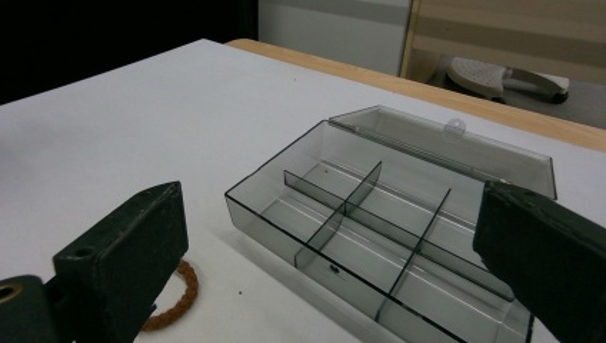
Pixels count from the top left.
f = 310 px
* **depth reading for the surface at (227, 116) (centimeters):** 37.6
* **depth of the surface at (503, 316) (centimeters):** 18.3
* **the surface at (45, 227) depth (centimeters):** 24.8
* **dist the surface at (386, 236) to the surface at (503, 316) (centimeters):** 8.2
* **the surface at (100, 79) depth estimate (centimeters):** 47.2
